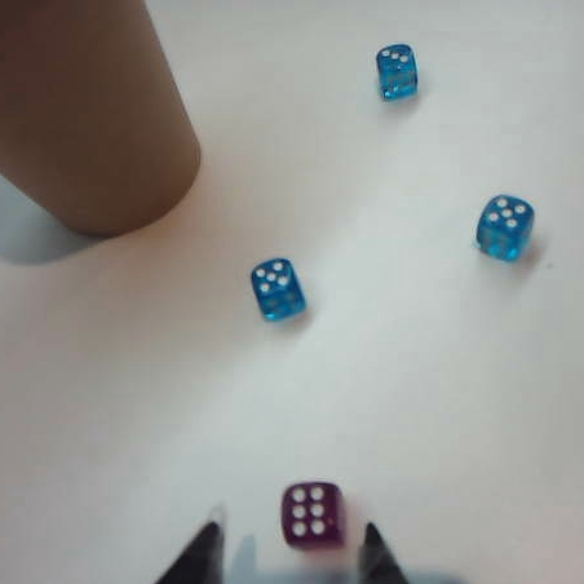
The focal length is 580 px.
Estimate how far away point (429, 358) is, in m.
0.15
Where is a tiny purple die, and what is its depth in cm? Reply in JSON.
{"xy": [312, 516], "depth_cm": 12.1}
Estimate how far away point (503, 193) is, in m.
0.17
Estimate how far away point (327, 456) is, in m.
0.14
